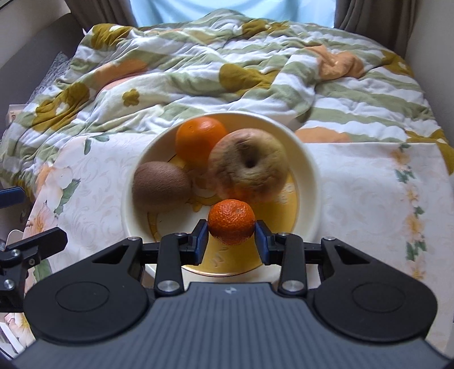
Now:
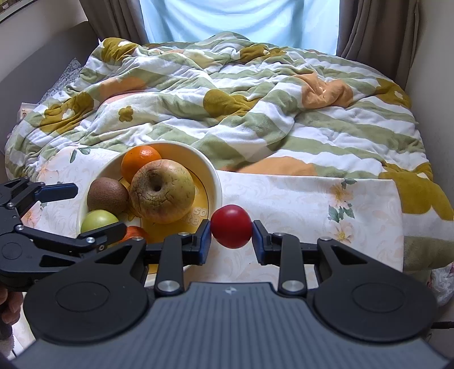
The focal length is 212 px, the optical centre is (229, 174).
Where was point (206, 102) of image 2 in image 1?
[222, 77]
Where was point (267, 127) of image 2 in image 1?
[294, 98]
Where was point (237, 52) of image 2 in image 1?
[238, 27]
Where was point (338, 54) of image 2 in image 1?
[336, 27]
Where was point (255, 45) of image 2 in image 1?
[255, 20]
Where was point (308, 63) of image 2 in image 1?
[314, 36]
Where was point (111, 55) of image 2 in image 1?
[103, 41]
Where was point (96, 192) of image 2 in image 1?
[149, 181]
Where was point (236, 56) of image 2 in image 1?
[238, 32]
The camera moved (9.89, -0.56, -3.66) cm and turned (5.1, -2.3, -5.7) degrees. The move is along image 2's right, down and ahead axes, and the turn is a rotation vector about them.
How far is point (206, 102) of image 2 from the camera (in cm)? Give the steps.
In image 1: (222, 77)
Lens distortion: too large to triangulate
Depth ≈ 62.5 cm
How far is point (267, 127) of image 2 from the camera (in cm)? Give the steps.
In image 1: (294, 98)
Lens distortion: too large to triangulate
Depth ≈ 52.0 cm
